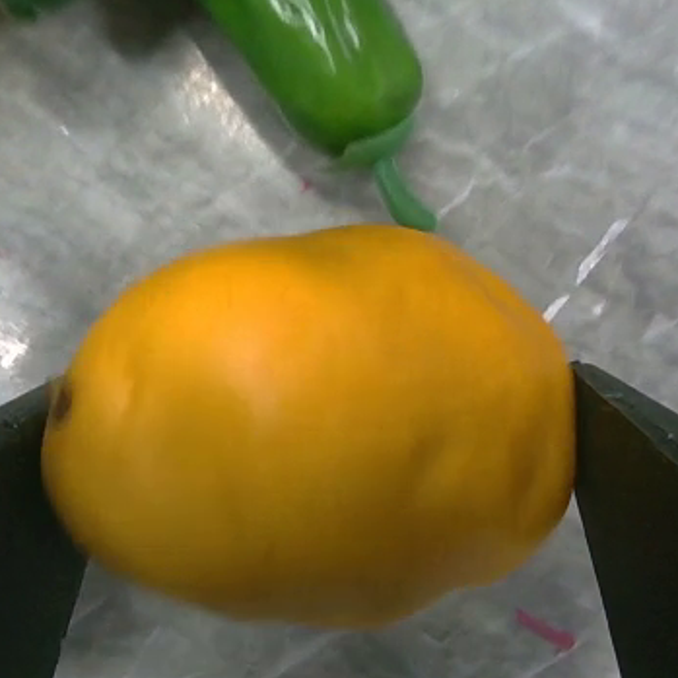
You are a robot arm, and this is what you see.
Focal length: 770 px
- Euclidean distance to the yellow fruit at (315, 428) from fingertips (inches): 2
